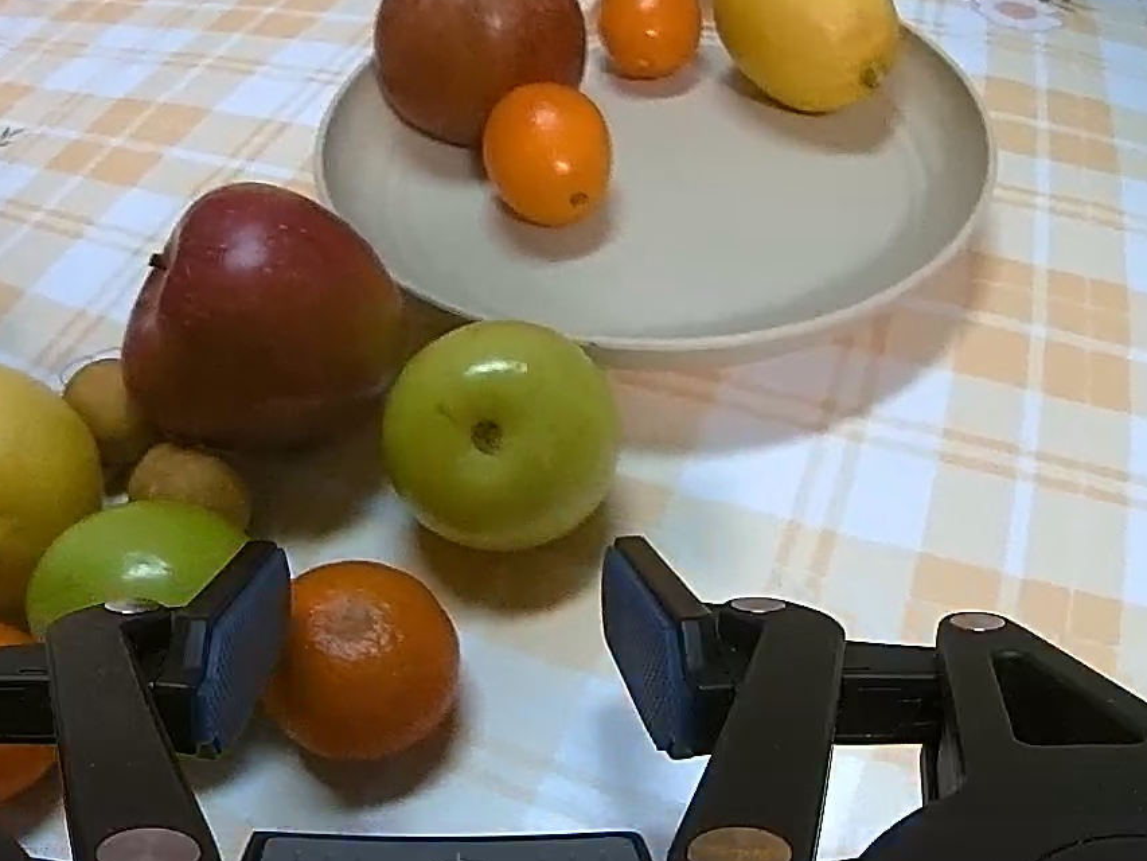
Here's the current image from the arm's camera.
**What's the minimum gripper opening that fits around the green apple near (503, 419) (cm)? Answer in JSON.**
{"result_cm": 4.6}

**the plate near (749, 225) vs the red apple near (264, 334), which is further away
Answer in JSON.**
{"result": "plate"}

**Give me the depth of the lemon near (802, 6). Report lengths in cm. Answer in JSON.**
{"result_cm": 27.6}

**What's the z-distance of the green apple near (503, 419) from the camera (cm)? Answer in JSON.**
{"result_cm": 18.9}

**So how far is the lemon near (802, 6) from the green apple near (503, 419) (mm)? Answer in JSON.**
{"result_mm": 172}

